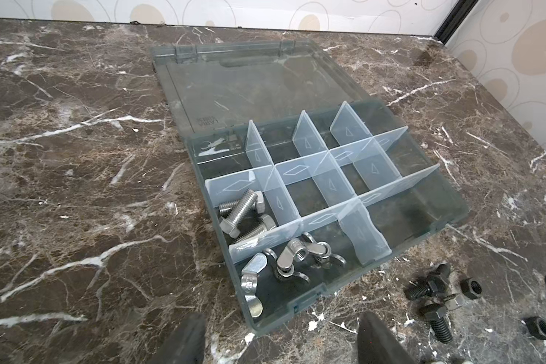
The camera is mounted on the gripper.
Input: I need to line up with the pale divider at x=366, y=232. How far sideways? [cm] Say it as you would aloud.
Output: Right by nine centimetres.
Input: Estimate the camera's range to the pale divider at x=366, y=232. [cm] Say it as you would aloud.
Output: Twenty-seven centimetres.
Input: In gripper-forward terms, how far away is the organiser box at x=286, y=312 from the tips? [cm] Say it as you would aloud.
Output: Eight centimetres.
